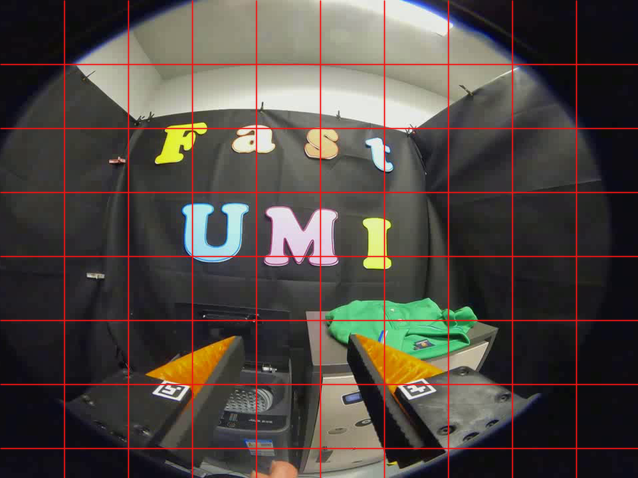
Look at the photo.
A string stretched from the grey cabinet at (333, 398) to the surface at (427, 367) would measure 31.0 centimetres.
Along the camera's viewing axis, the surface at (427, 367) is 8.7 centimetres out.
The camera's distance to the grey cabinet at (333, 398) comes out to 28.1 centimetres.
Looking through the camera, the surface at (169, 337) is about 76.7 centimetres away.
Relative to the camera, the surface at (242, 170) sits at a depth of 100.0 centimetres.
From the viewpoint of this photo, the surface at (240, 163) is 100.3 centimetres away.
